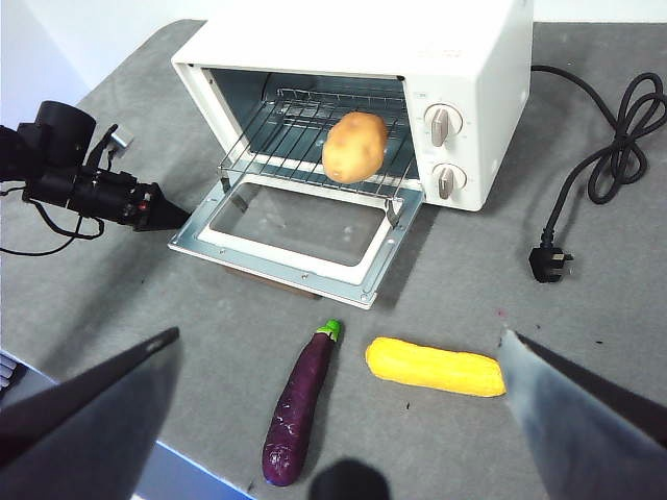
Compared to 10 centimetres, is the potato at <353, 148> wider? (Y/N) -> N
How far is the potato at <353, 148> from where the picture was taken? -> 48.3 centimetres
